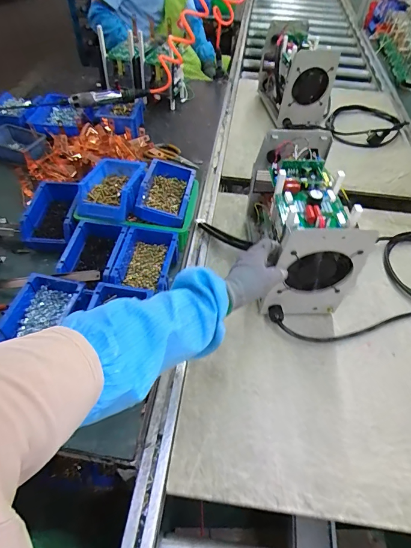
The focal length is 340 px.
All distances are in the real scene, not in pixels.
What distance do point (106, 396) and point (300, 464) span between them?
355 mm

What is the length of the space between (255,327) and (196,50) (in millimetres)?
1526

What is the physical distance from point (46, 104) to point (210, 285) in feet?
3.067

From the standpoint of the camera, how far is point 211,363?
60.8cm

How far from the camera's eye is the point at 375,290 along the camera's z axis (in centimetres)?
73.0

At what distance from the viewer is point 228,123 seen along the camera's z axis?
3.930ft

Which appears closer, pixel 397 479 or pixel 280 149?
pixel 397 479

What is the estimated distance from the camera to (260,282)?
0.476 m

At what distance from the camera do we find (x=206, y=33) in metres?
1.678

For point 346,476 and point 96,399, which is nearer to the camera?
point 96,399

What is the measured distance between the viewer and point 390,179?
100.3 cm

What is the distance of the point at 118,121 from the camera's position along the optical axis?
3.362 ft

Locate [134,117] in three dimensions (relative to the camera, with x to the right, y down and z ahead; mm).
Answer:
(-210, -461, 1007)

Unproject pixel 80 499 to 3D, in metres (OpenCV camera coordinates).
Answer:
(-0.293, 0.526, 0.799)

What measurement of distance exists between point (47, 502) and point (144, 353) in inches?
26.51

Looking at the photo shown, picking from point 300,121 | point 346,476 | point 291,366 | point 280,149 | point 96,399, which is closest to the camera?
point 96,399

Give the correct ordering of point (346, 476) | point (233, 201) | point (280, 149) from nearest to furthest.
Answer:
point (346, 476) < point (280, 149) < point (233, 201)

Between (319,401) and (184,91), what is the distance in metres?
1.114

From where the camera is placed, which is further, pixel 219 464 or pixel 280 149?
pixel 280 149

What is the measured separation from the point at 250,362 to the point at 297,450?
15.6 cm

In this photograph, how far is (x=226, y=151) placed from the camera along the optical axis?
1.047m

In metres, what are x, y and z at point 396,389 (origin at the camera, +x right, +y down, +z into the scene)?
(0.334, 0.201, 0.599)

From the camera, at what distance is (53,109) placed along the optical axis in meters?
1.069
